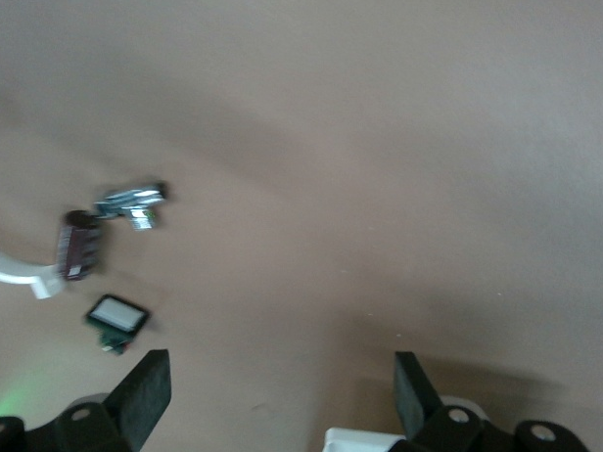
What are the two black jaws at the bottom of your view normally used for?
Gripping objects
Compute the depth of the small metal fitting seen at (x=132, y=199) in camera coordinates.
12.4 inches
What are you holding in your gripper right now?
Nothing is visible between the gripper's open fingers.
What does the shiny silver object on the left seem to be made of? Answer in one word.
Metal
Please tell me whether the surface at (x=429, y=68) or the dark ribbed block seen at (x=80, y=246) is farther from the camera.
The dark ribbed block seen at (x=80, y=246)
